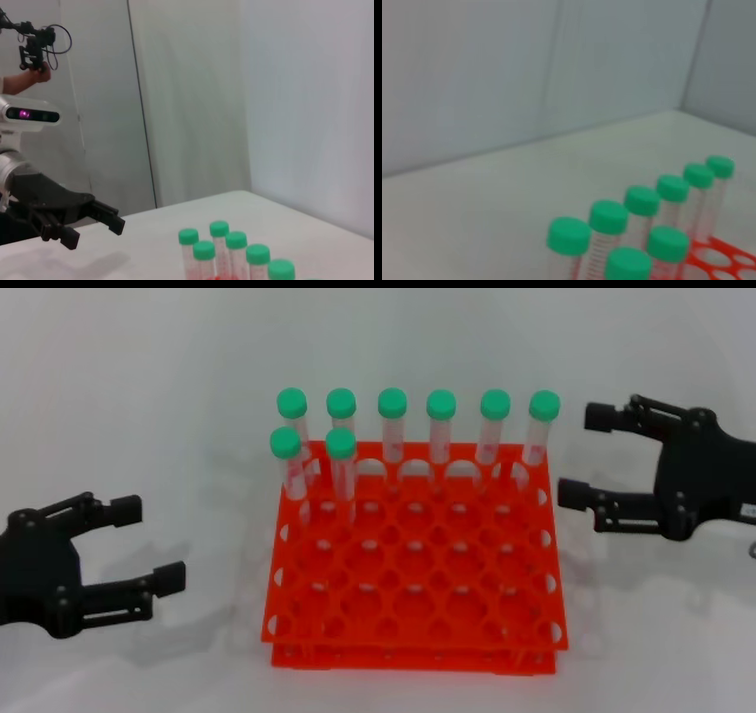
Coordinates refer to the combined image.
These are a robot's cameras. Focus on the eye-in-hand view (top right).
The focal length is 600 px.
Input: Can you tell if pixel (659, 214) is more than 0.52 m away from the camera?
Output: no
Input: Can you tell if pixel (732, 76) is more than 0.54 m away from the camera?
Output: yes
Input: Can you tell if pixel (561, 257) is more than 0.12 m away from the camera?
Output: yes
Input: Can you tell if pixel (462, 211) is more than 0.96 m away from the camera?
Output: no
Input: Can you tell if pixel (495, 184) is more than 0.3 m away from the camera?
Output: yes
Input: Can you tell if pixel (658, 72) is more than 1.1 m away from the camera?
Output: no
